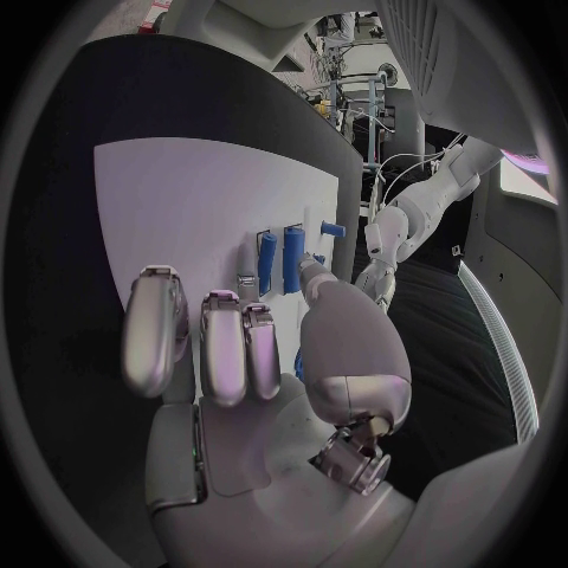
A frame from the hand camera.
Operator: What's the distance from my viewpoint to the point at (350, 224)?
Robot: 19.7in.
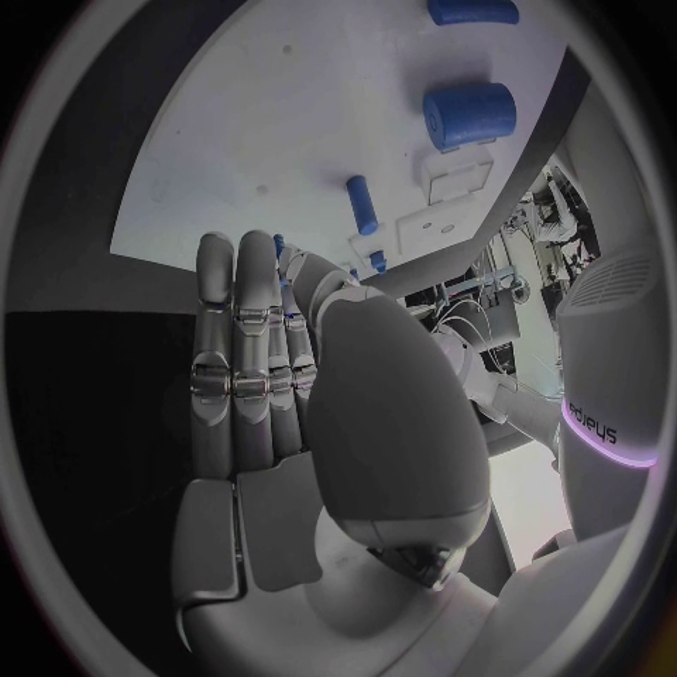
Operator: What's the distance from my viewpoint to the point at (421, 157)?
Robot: 5.0in.
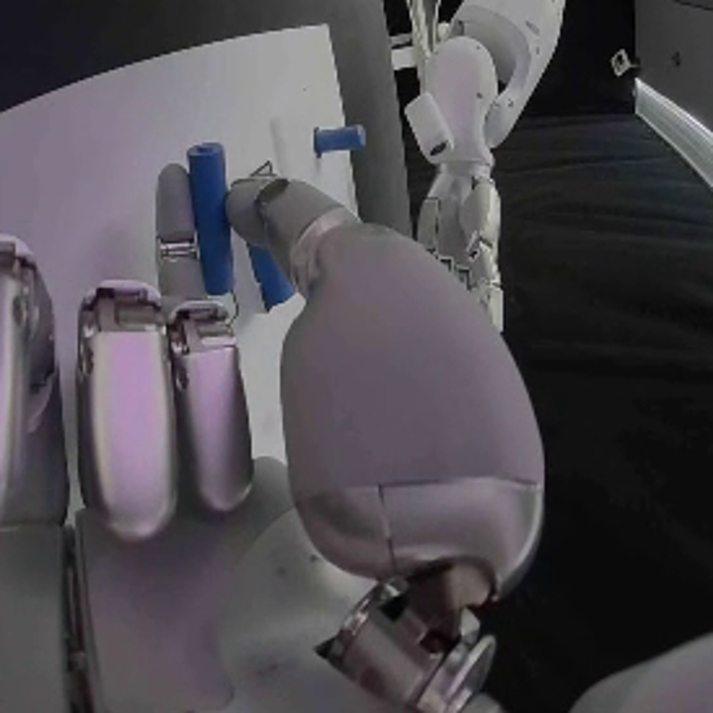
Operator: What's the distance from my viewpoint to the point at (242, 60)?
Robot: 6.9in.
